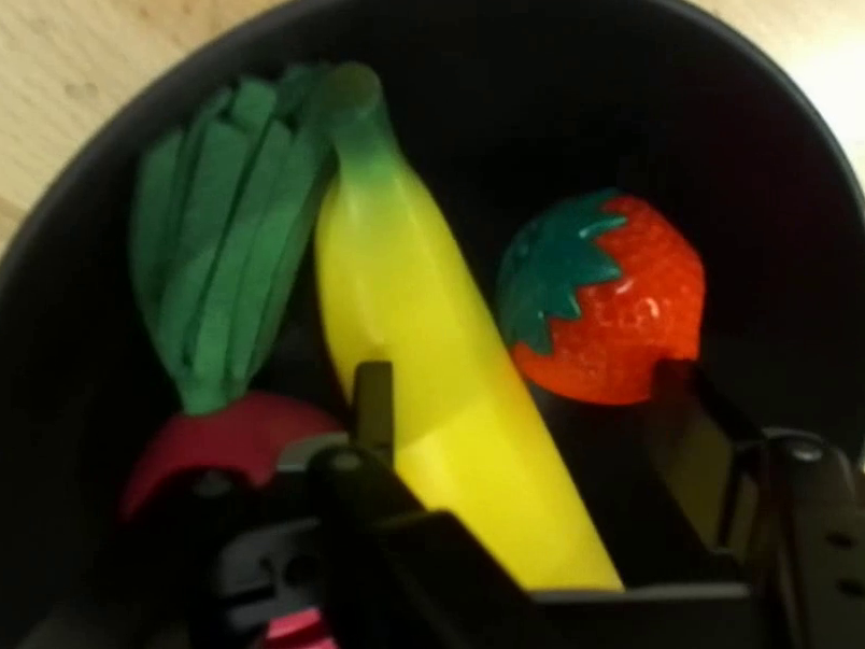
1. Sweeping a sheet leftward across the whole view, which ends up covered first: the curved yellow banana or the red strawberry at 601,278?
the red strawberry
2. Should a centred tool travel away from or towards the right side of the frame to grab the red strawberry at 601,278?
towards
